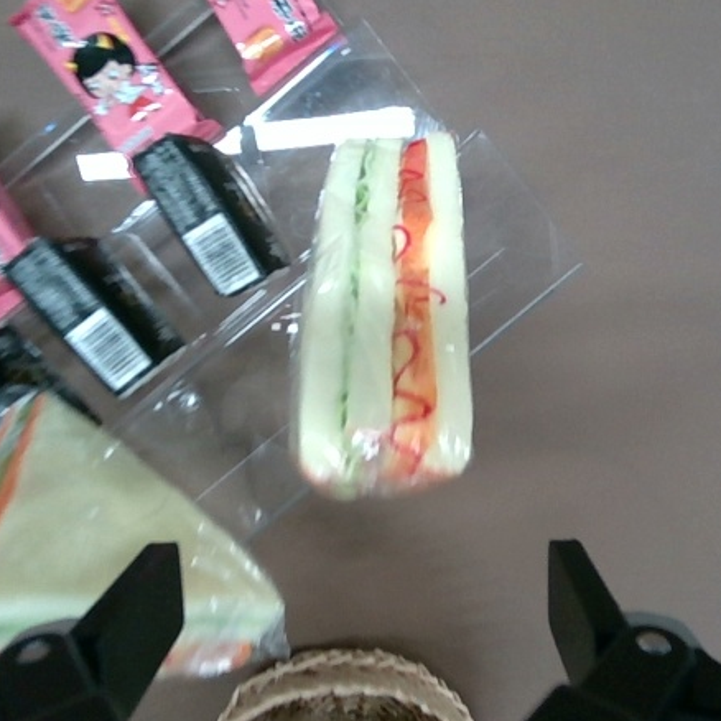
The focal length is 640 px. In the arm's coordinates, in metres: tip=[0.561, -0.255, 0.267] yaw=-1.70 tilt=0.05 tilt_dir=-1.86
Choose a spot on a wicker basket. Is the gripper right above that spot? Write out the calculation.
Wicker basket: pixel (321, 687)
Spot straight below the gripper: (378, 354)
Gap right in the image ≈ -0.041 m
Gap up in the image ≈ -0.205 m
Image right, in the arm's axes = (cos(yaw), sin(yaw)) = (cos(-1.70), sin(-1.70)) = (-0.129, -0.992)
Image up, in the arm's axes = (-sin(yaw), cos(yaw)) = (0.992, -0.129)
Move = gap right × image right + gap up × image up = -0.041 × (-0.129, -0.992) + (-0.205) × (0.992, -0.129) = (-0.198, 0.067) m
Goal = tip + move = (0.561, -0.255) + (-0.198, 0.067) = (0.363, -0.188) m
Distance to move = √((-0.198)² + 0.067²) = 0.209 m
Lined up (within 0.02 m)? 0.209 ≥ 0.02, so no
